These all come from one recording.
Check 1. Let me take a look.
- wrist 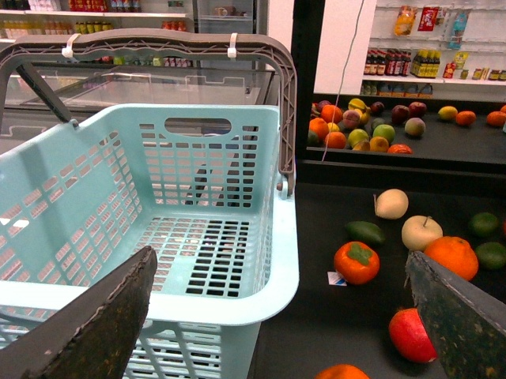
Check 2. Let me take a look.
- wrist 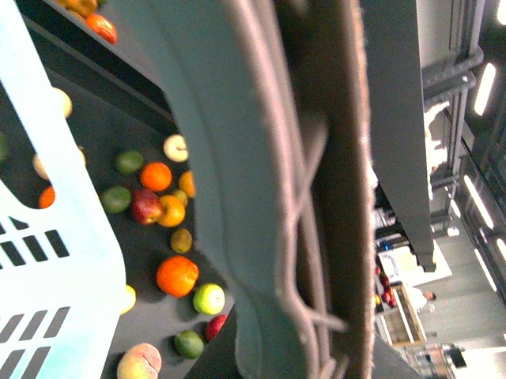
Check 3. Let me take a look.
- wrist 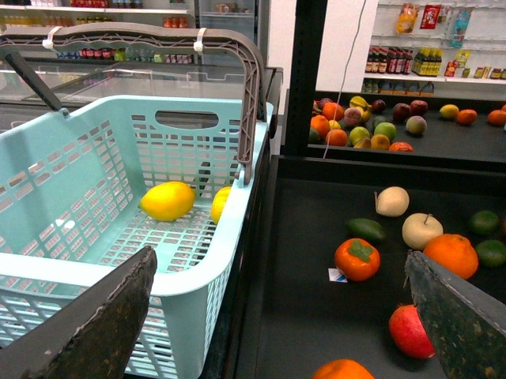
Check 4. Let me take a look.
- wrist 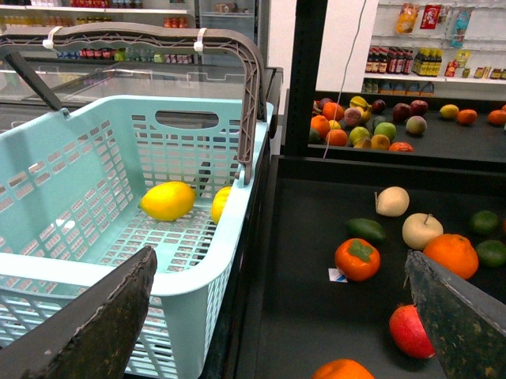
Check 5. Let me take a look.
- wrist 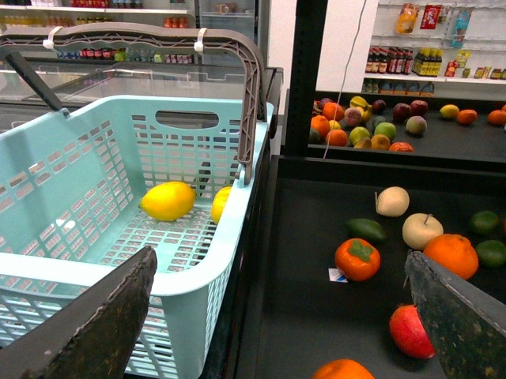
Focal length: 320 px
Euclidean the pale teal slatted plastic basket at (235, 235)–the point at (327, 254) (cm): 52
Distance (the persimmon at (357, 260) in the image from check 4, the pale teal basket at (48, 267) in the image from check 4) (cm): 54
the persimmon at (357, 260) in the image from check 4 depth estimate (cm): 61
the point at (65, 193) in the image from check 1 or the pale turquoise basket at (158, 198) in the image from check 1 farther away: pale turquoise basket at (158, 198) in the image from check 1
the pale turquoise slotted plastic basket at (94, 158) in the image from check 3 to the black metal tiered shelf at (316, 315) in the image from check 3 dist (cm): 46
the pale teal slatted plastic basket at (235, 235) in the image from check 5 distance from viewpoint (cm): 22
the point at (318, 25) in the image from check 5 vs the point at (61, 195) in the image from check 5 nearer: point at (61, 195) in the image from check 5
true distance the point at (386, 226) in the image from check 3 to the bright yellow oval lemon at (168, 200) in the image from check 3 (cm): 56
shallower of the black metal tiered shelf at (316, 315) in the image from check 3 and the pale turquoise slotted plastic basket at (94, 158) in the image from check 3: pale turquoise slotted plastic basket
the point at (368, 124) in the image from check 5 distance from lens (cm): 142
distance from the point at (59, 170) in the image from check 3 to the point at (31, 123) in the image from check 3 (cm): 6
